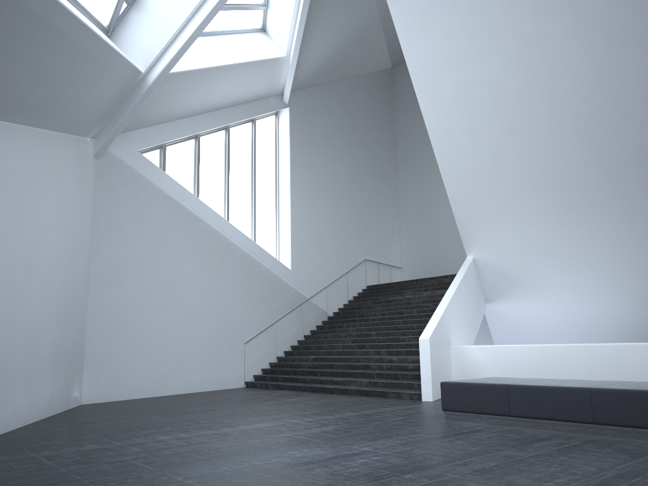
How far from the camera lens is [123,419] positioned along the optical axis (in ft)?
31.0

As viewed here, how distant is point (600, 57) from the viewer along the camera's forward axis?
391 inches

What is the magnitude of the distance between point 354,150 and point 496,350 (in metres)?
13.3

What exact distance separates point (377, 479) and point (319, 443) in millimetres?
1960

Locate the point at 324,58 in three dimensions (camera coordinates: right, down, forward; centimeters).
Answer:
(1, -646, 1965)

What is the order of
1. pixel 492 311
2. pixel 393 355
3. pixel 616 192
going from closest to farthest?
pixel 616 192
pixel 393 355
pixel 492 311

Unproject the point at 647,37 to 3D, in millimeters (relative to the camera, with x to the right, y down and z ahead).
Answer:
(5302, -3370, 9210)

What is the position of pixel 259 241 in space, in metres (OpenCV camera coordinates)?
(-2.15, -0.05, 18.77)

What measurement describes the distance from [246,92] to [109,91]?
6.61 metres

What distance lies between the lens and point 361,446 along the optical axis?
6.46 metres

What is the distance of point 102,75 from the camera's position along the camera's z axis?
10.2 meters

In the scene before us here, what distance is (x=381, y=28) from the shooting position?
2132 centimetres

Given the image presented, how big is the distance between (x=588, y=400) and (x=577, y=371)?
4.27 metres

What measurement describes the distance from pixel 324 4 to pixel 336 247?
9.04 m

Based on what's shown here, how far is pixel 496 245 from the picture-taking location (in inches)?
627

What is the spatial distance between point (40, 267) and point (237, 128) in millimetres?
10085

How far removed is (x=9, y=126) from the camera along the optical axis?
8.60 metres

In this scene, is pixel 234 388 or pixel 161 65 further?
pixel 234 388

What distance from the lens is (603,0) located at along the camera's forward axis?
30.2 feet

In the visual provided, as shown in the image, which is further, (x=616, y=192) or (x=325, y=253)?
(x=325, y=253)

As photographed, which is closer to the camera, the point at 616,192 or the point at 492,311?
the point at 616,192

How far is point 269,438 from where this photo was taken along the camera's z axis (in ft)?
23.5

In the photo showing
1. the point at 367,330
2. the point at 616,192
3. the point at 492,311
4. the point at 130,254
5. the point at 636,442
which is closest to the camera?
the point at 636,442
